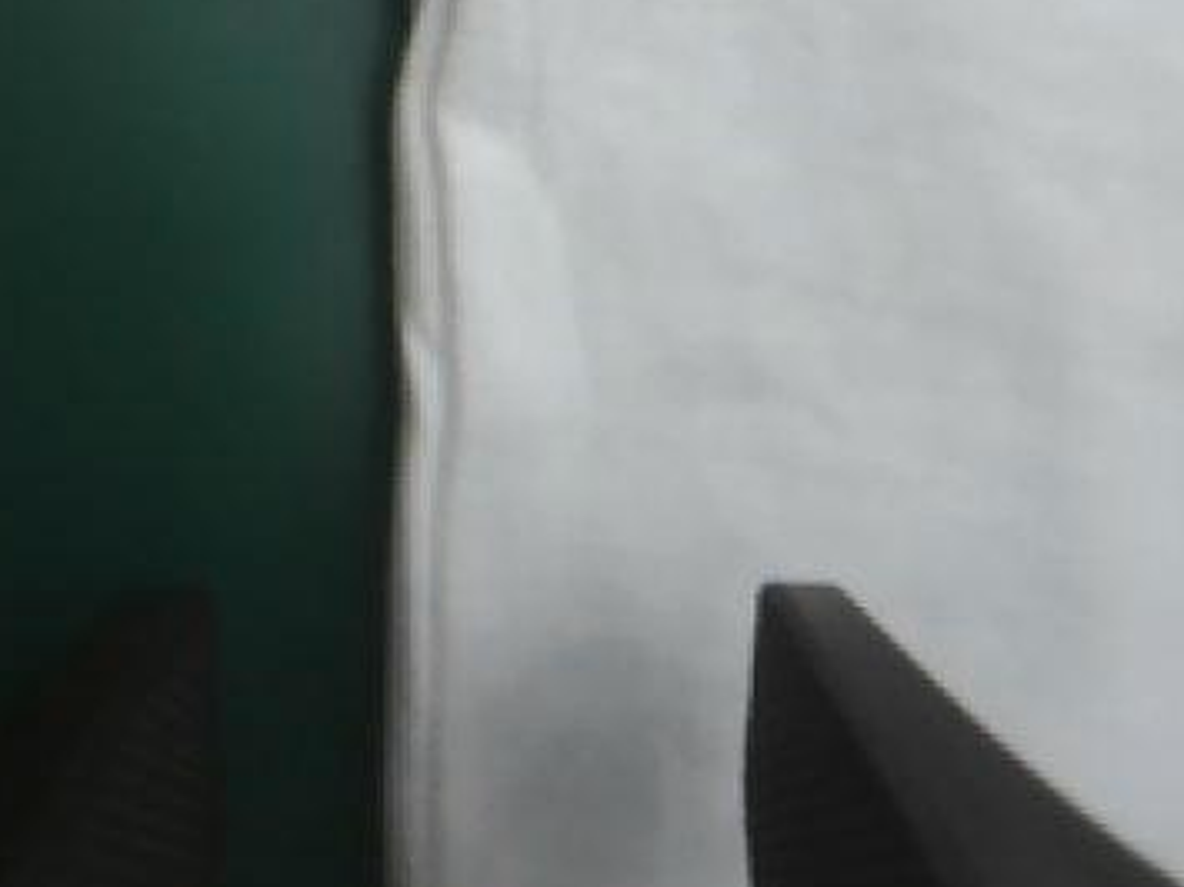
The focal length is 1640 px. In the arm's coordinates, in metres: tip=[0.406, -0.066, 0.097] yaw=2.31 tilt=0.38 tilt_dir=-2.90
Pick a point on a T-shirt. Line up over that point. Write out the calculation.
T-shirt: at (995, 151)
Going straight down, the gripper lands at: (471, 656)
Gap right in the image ≈ 0.046 m
Gap up in the image ≈ 0.040 m
Image right, in the arm's axes = (cos(yaw), sin(yaw)) = (cos(2.31), sin(2.31)) = (-0.674, 0.739)
Image up, in the arm's axes = (-sin(yaw), cos(yaw)) = (-0.739, -0.674)
Move = gap right * image right + gap up * image up = 0.046 * (-0.674, 0.739) + 0.040 * (-0.739, -0.674) = (-0.061, 0.007) m
Target = tip + move = (0.406, -0.066) + (-0.061, 0.007) = (0.345, -0.059) m
Length of the move = sqrt((-0.061)^2 + 0.007^2) = 0.061 m
Lined up before moving (within 0.02 m)? 0.061 >= 0.02, so no
